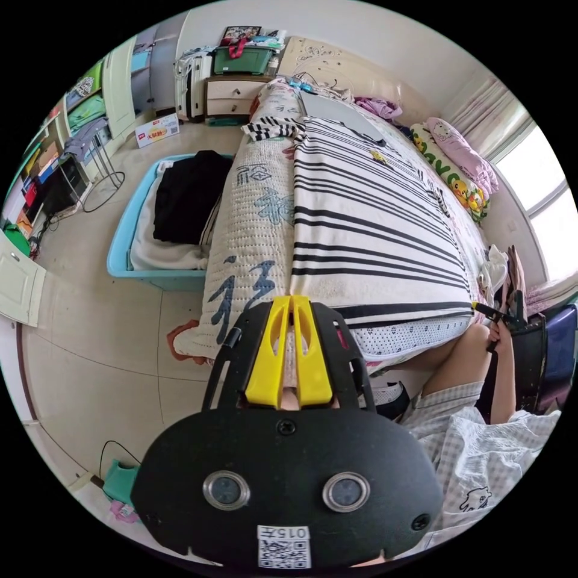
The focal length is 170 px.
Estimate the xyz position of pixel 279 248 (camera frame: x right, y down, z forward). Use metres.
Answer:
(-0.013, -0.055, 0.198)

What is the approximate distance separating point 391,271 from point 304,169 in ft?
0.766

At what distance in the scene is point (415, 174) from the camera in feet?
1.455

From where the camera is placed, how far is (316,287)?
18.7cm

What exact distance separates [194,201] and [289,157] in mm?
303

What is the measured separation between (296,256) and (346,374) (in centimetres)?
15.0

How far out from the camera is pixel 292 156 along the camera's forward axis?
282mm

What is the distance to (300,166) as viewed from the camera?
0.850ft

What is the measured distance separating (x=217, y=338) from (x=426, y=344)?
345 mm

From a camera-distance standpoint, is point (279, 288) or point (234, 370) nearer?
point (234, 370)

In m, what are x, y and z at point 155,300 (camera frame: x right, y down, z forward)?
(-0.551, 0.024, 0.556)

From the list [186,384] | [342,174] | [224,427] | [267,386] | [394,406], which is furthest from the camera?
[186,384]

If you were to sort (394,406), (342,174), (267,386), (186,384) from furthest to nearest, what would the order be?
(186,384)
(394,406)
(342,174)
(267,386)

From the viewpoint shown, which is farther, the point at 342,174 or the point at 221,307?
the point at 342,174

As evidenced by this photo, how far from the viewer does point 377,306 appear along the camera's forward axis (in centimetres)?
19.1

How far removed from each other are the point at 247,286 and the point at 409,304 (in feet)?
0.719

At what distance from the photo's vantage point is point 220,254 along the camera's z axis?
207 millimetres

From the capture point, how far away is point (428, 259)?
0.901 ft

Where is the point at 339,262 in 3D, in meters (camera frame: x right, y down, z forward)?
(0.061, -0.040, 0.204)

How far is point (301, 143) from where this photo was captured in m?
0.289

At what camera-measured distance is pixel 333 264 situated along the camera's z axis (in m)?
0.201

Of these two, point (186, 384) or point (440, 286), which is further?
point (186, 384)

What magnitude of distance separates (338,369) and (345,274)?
0.148 meters
